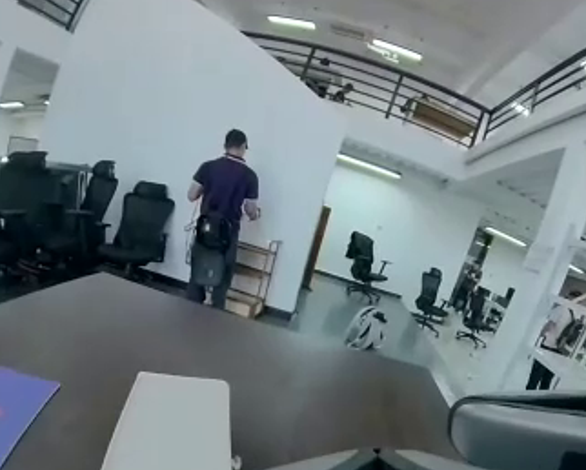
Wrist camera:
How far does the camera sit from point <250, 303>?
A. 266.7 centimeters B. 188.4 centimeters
A. 266.7 centimeters

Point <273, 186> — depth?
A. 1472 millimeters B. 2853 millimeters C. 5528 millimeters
B. 2853 millimeters

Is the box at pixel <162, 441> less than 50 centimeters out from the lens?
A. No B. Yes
B. Yes

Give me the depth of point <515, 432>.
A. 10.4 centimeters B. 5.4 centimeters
B. 5.4 centimeters

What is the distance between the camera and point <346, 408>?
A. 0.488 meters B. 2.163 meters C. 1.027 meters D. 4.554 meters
A. 0.488 meters

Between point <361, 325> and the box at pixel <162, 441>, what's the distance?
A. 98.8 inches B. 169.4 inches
A. 98.8 inches

